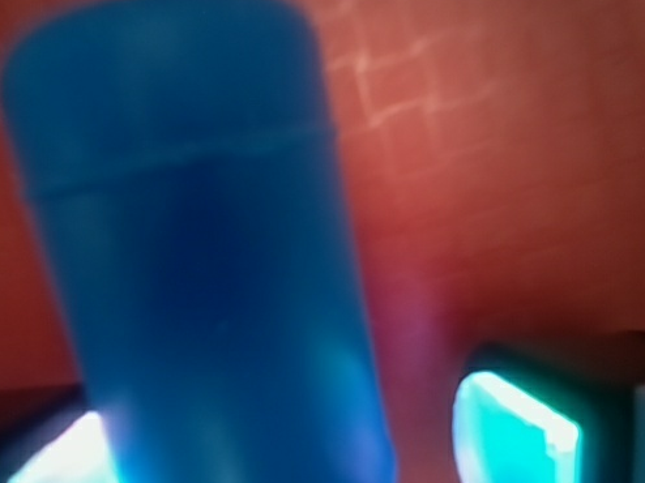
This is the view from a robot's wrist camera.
depth of the surface at column 552, row 249: 7.8 cm
lens-to-surface at column 509, row 35 distance: 7.2 cm
sensor-to-surface at column 368, row 274 distance: 7.7 cm
distance camera to the surface at column 438, row 312: 7.9 cm
the surface at column 599, row 153 distance from viewpoint: 7.6 cm
point-to-point distance the surface at column 599, row 153–the surface at column 552, row 249: 1.8 cm
the surface at column 4, row 141 ↔ the surface at column 368, row 274 distance: 6.8 cm
